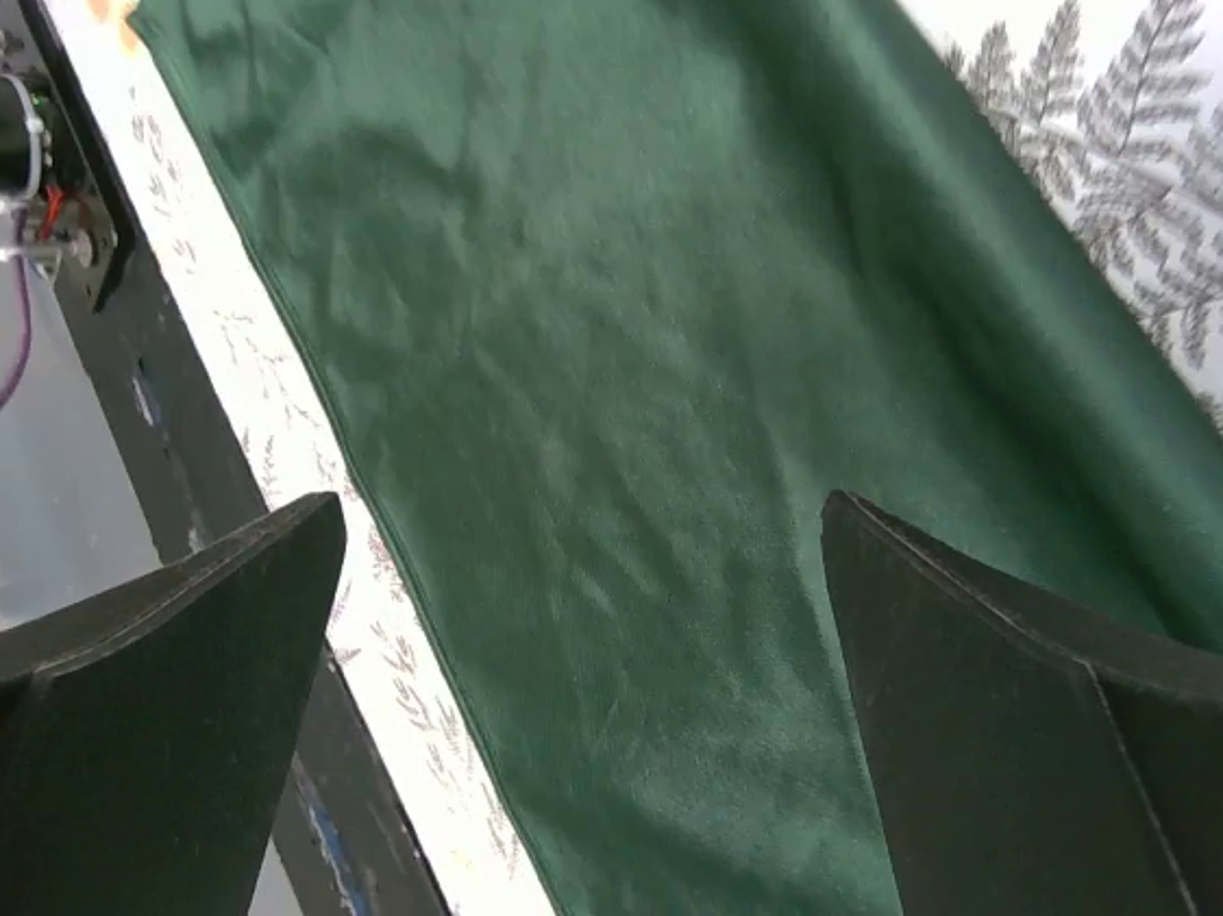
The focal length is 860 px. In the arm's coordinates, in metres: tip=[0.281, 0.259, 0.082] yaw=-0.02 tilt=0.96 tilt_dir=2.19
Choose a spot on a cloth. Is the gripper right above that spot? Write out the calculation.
Cloth: at (643, 262)
Spot straight below the gripper: (772, 451)
Gap right in the picture ≈ -0.037 m
Gap up in the picture ≈ 0.044 m
Picture right, in the arm's axes = (cos(yaw), sin(yaw)) = (cos(-0.02), sin(-0.02)) = (1.000, -0.020)
Picture up, in the arm's axes = (-sin(yaw), cos(yaw)) = (0.020, 1.000)
Move = gap right × picture right + gap up × picture up = -0.037 × (1.000, -0.020) + 0.044 × (0.020, 1.000) = (-0.036, 0.045) m
Target = tip + move = (0.281, 0.259) + (-0.036, 0.045) = (0.245, 0.304) m
Length of the move = √((-0.036)² + 0.045²) = 0.058 m
Lined up (within 0.02 m)? 0.058 ≥ 0.02, so no
